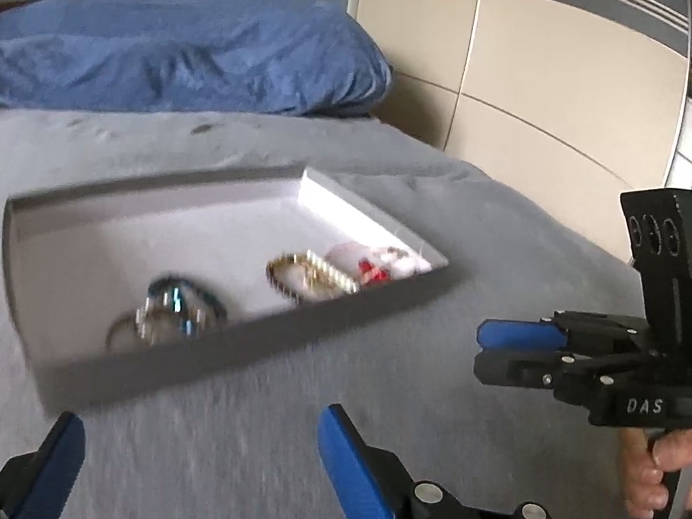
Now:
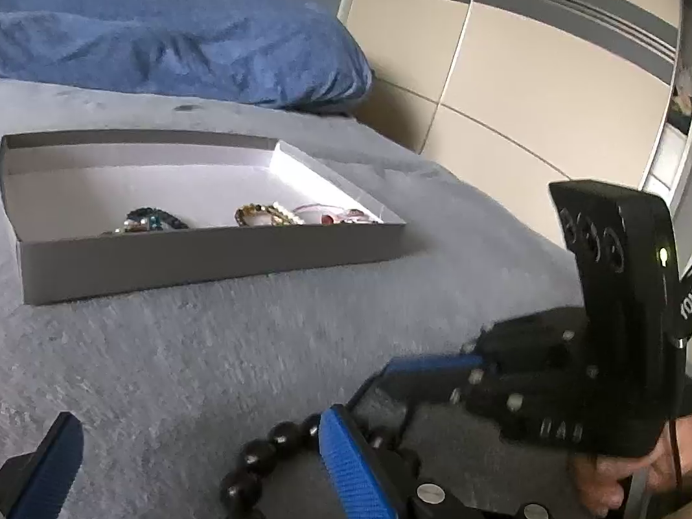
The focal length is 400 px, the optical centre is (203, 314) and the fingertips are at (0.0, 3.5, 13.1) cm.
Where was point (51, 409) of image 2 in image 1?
out of view
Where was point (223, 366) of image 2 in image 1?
[261, 476]
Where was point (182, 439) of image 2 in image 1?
out of view
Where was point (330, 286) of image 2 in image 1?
[371, 350]
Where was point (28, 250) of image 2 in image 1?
[38, 376]
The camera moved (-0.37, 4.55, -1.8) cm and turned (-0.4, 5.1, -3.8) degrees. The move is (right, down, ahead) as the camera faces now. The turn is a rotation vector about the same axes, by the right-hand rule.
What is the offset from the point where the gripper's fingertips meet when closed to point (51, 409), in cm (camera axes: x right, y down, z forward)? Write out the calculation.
In image 1: out of view, so can't triangulate
Estimated depth ≈ 14.3 cm
Right of the camera ≈ -5.8 cm
Down from the camera ≈ 3.7 cm
Offset = (right, down, depth) - fingertips = (-5.8, 3.7, 14.3) - (0.0, 3.5, 13.1) = (-5.8, 0.2, 1.2) cm
Between the fingers? no
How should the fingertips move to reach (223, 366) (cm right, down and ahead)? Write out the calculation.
In image 1: (261, 476)
Lens distortion: too large to triangulate
Estimated depth ≈ 18.1 cm
Right of the camera = (x - centre x) · depth / focal length = (223 - 203) · 18.1 / 400 = 0.9 cm
Down from the camera = (y - centre y) · depth / focal length = (366 - 314) · 18.1 / 400 = 2.4 cm
Offset = (right, down, depth) - fingertips = (0.9, 2.4, 18.1) - (0.0, 3.5, 13.1) = (0.9, -1.1, 5.0) cm
Between the fingers? no
